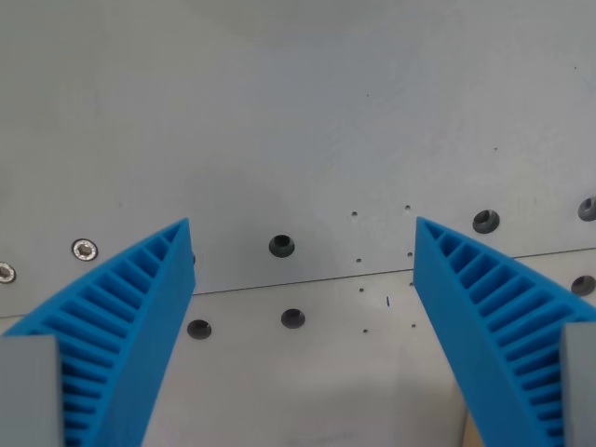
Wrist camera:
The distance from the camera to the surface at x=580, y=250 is 397 mm.
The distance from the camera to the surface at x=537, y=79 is 346 mm.
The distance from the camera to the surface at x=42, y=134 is 356 mm.
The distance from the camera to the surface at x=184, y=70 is 341 mm.
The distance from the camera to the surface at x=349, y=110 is 352 mm.
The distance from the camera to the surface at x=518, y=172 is 371 mm.
